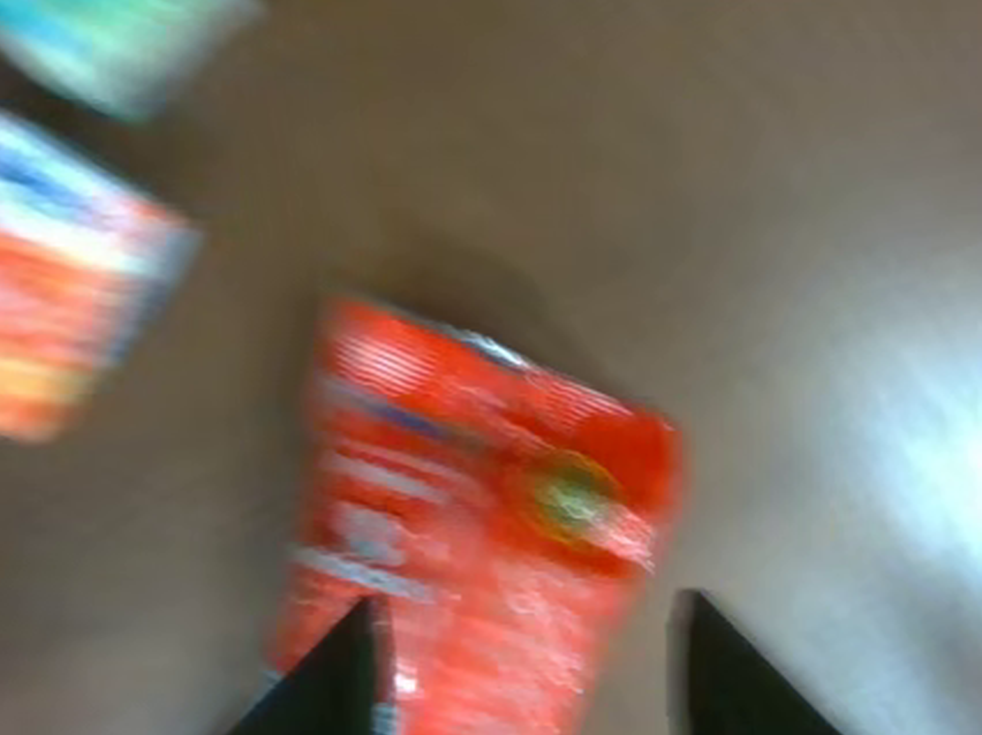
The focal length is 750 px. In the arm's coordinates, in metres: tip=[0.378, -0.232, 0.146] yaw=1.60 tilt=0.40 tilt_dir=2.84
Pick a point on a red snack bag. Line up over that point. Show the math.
Red snack bag: at (496, 478)
Where the gripper would land: (473, 451)
Error right in the image: about 0.007 m
Error up in the image: about -0.007 m
Image right, in the arm's axes = (cos(yaw), sin(yaw)) = (cos(1.60), sin(1.60)) = (-0.029, 1.000)
Image up, in the arm's axes = (-sin(yaw), cos(yaw)) = (-1.000, -0.029)
Move = error right * image right + error up * image up = 0.007 * (-0.029, 1.000) + (-0.007) * (-1.000, -0.029) = (0.007, 0.007) m
Target = tip + move = (0.378, -0.232) + (0.007, 0.007) = (0.385, -0.225) m
Length of the move = sqrt(0.007^2 + 0.007^2) = 0.010 m
Lined up already (within 0.02 m)? 0.010 < 0.02, so yes
